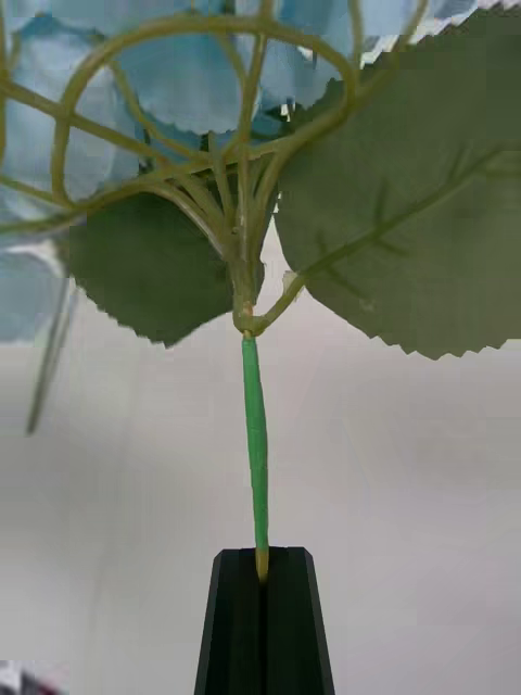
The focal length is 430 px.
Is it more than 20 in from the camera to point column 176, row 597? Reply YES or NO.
NO
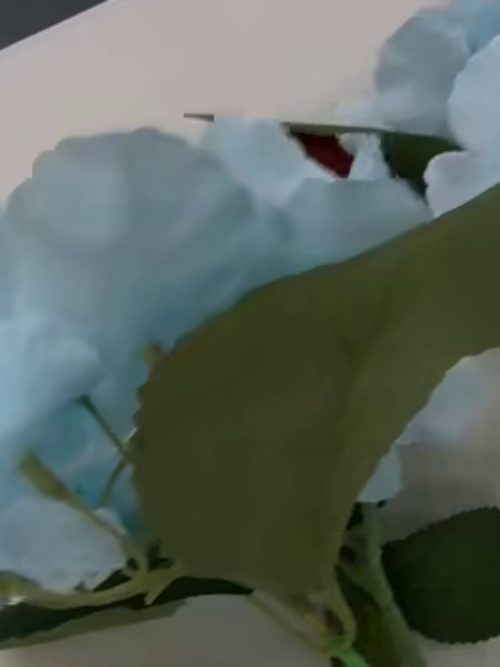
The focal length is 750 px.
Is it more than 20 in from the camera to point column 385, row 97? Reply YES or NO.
NO
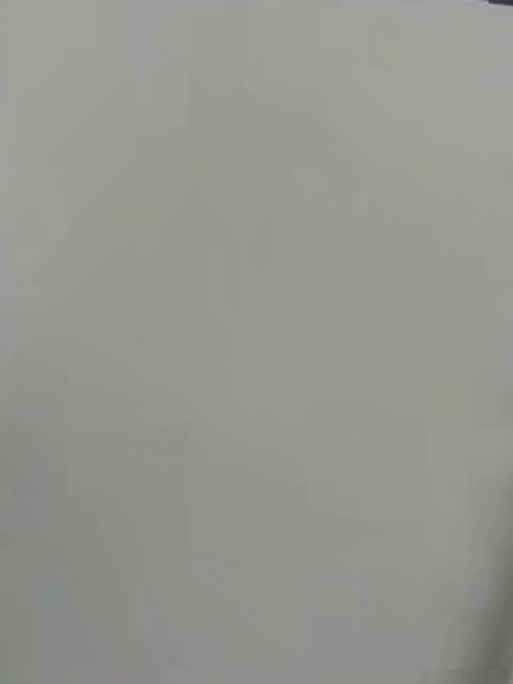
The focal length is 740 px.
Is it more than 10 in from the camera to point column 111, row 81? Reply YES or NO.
YES
